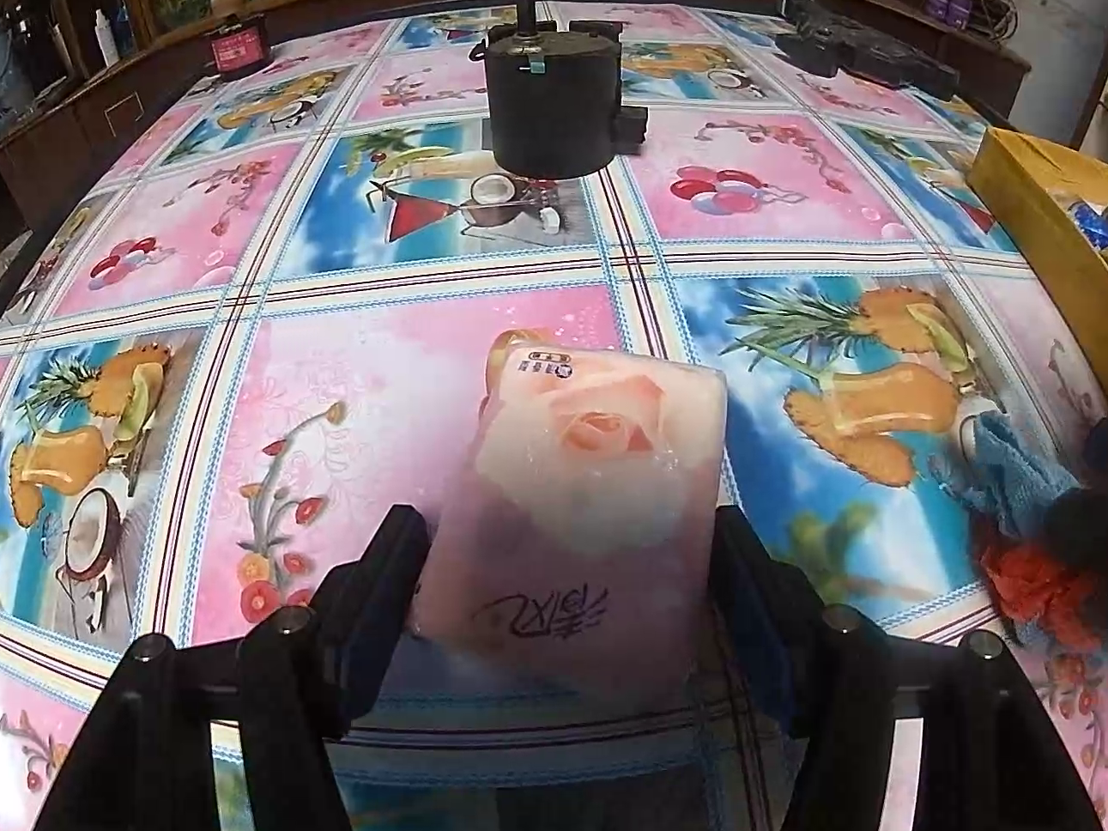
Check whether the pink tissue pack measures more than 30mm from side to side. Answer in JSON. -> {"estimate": true}
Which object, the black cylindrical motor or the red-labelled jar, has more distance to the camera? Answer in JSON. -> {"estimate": "red-labelled jar"}
